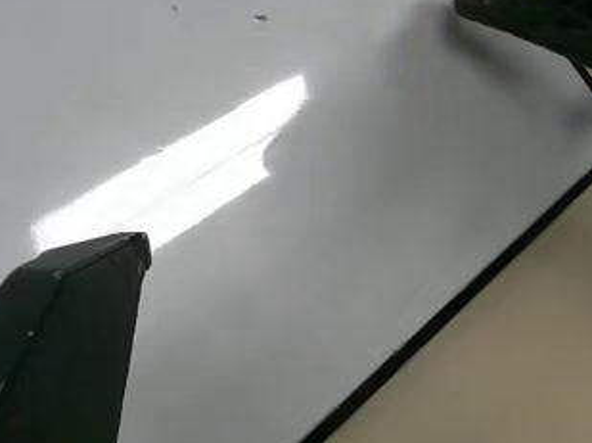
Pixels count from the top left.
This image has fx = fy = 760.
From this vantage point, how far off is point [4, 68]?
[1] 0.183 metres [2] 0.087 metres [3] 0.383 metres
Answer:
[1] 0.183 metres
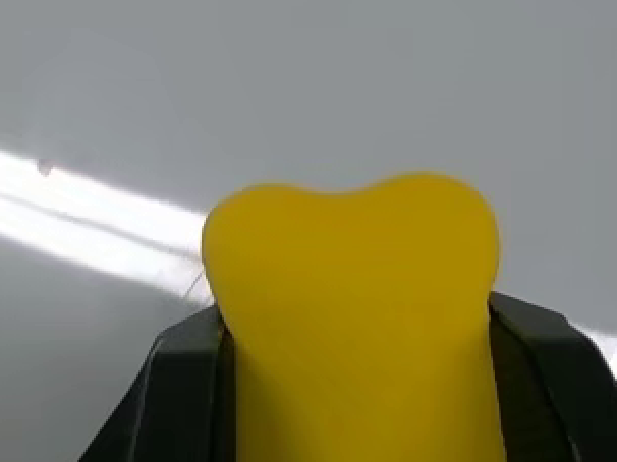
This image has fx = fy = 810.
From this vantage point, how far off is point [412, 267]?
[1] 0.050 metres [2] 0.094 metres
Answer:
[2] 0.094 metres
